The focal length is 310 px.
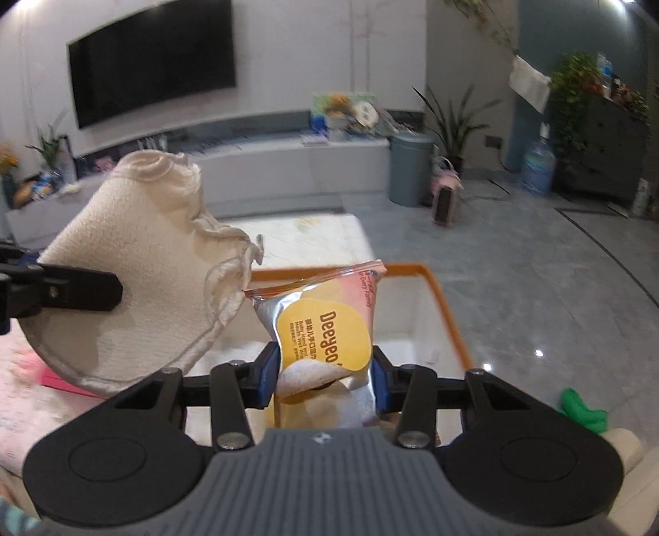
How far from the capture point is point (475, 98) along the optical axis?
1.676 metres

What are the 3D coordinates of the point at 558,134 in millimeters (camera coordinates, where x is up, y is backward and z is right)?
(1108, -1664, 1784)

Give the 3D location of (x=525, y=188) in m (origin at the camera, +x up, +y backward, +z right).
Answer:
(0.697, -1.931, 1.526)

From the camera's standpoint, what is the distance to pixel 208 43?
1.291 meters

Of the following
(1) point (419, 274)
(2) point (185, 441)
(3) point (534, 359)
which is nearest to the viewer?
(2) point (185, 441)

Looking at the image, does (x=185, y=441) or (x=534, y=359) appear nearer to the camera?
(x=185, y=441)

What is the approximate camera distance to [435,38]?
1424 mm

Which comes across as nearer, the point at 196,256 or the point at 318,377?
the point at 318,377

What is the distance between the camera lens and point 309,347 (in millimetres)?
139

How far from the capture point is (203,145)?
177.3cm

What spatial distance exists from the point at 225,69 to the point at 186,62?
0.254 m

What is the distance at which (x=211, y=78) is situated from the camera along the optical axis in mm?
1437

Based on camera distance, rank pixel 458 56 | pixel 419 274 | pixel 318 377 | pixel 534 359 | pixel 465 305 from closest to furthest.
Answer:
1. pixel 318 377
2. pixel 419 274
3. pixel 534 359
4. pixel 465 305
5. pixel 458 56

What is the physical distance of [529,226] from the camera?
1489mm

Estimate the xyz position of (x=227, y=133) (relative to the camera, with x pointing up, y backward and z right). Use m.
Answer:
(0.938, -1.767, -0.635)

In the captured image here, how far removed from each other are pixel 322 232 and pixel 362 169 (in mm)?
1243

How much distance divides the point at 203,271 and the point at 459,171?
1.982m

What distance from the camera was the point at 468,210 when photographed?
1.638 metres

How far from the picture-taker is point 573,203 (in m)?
1.816

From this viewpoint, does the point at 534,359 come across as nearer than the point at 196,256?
No

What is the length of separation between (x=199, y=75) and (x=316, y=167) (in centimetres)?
92.0

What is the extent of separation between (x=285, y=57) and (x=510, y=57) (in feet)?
5.133

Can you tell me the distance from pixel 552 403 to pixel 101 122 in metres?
2.782
